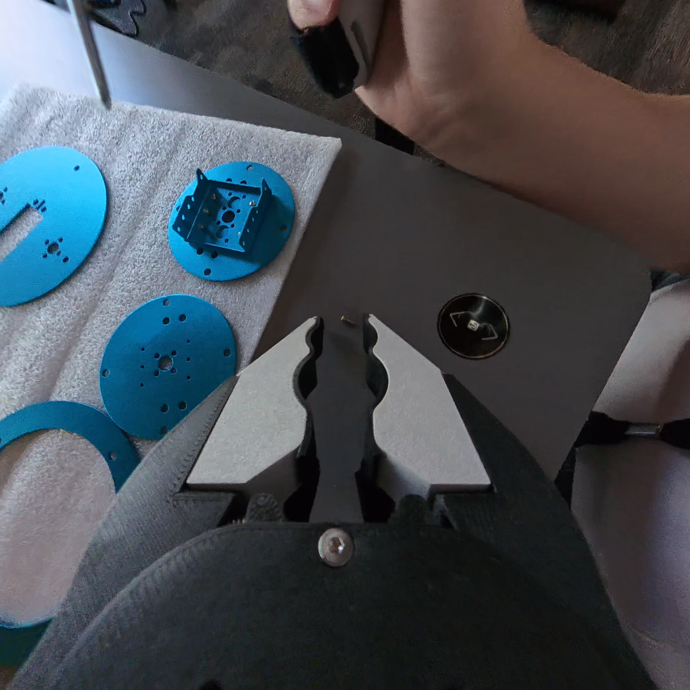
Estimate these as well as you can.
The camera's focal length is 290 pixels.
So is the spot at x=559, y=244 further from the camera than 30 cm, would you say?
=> no
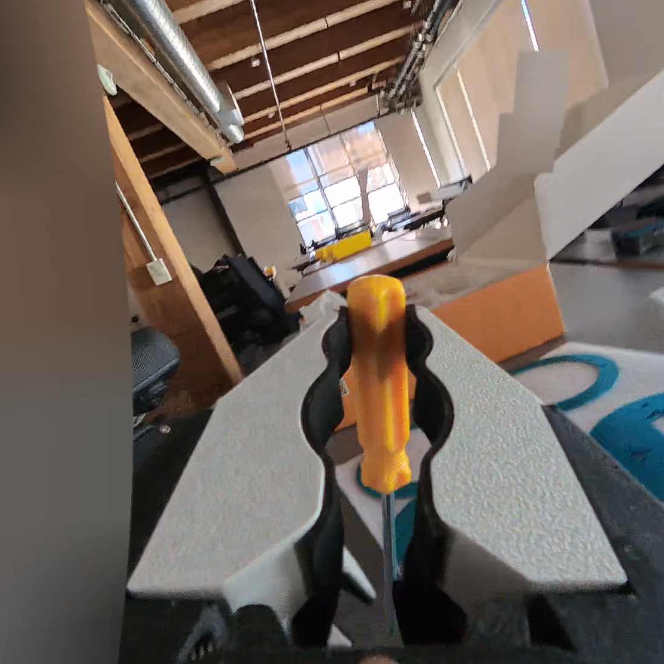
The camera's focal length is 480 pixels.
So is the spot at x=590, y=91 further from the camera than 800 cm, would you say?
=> no
